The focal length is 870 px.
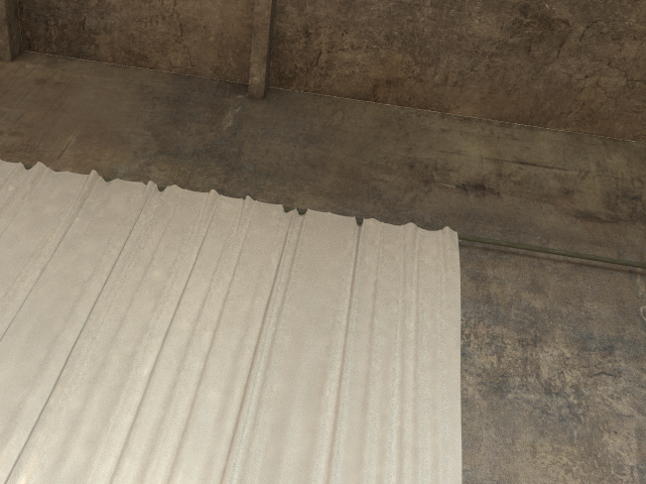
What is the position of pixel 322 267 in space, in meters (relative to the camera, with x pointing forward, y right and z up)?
(7.92, -0.01, -0.23)

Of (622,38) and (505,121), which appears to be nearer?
(622,38)

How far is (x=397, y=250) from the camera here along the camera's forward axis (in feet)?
27.2

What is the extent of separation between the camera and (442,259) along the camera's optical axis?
826 cm

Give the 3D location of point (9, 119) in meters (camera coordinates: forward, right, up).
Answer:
(9.75, -3.52, 1.37)

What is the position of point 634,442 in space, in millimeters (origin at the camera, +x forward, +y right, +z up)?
(6803, 2408, -1559)

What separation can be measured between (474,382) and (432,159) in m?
3.62

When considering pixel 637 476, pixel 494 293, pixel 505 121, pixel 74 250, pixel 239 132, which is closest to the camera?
pixel 637 476

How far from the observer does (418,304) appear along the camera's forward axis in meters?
7.62

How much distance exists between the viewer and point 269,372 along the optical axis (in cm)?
666

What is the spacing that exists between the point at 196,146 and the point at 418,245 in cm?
288

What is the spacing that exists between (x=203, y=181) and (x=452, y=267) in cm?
278

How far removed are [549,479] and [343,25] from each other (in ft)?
20.3

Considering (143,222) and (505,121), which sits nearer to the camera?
(143,222)

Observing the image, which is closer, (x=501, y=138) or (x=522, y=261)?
(x=522, y=261)

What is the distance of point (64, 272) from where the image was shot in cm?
741

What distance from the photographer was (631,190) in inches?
395

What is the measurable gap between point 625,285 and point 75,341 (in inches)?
203

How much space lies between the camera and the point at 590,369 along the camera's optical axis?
745cm

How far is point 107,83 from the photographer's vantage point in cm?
1073

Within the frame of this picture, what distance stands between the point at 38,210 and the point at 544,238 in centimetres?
500

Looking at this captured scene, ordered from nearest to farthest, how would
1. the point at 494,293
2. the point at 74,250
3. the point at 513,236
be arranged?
1. the point at 74,250
2. the point at 494,293
3. the point at 513,236

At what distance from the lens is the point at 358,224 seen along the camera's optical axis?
29.0 feet
